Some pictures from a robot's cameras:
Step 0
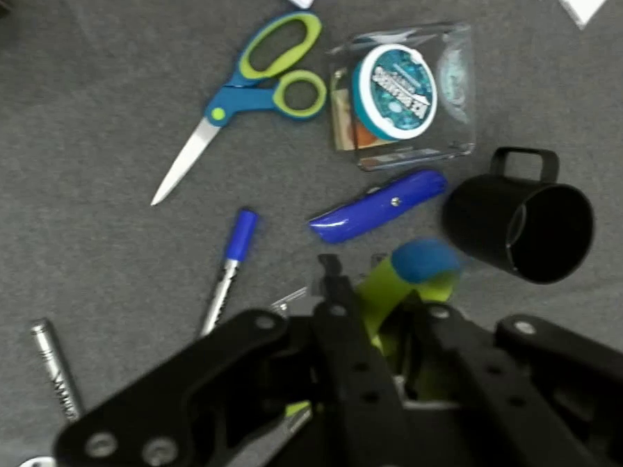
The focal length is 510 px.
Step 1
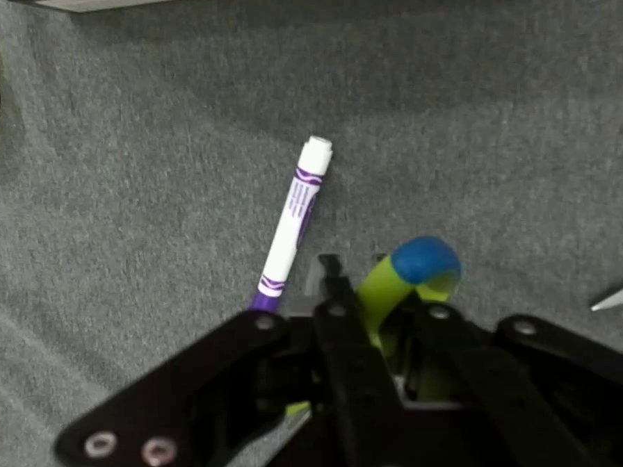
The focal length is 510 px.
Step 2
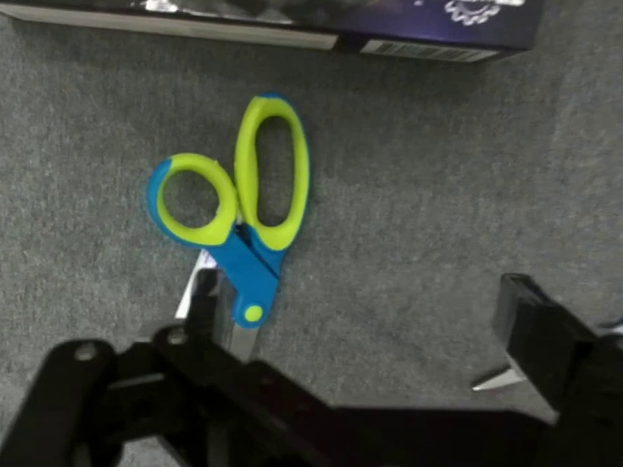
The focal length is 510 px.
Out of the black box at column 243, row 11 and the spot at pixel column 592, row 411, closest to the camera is the spot at pixel column 592, row 411.
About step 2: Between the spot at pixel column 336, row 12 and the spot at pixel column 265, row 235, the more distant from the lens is the spot at pixel column 265, row 235.
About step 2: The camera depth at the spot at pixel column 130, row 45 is 0.26m.
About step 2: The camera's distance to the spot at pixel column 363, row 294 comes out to 0.29m.
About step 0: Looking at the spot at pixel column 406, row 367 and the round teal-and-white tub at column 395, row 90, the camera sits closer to the spot at pixel column 406, row 367.
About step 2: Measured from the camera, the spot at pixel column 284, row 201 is 0.28m away.
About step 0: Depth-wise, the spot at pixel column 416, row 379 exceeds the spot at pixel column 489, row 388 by 0.04m.
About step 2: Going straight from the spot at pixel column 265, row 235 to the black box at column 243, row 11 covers 0.11m.
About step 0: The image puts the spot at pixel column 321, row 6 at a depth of 0.43m.
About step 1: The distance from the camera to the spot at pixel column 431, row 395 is 0.12m.
